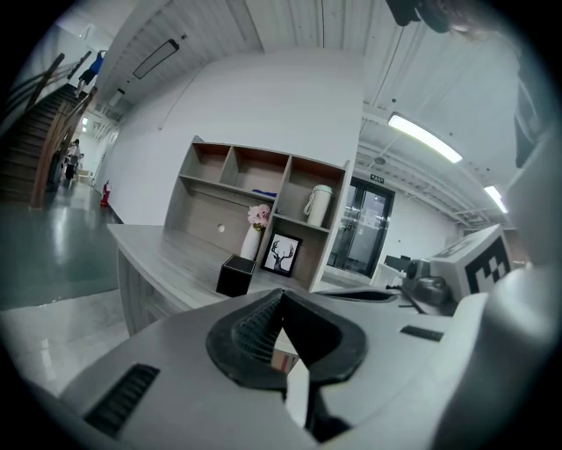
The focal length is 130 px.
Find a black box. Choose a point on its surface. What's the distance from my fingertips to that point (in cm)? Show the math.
Where the fingertips would meet: pixel (288, 285), depth ≈ 11.0 cm
Black box: pixel (234, 274), depth ≈ 33.7 cm
Forward = object depth - fingertip depth = 33.7 - 11.0 = 22.7 cm
Right of the fingertips ≈ -12.9 cm
Down from the fingertips ≈ 8.3 cm
Total distance = sqrt(forward^2 + right^2 + down^2) = sqrt(22.7^2 + (-12.9)^2 + 8.3^2) = 27.4 cm
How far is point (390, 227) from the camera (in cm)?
278.3
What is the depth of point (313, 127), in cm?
67.2
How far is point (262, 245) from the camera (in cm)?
55.3
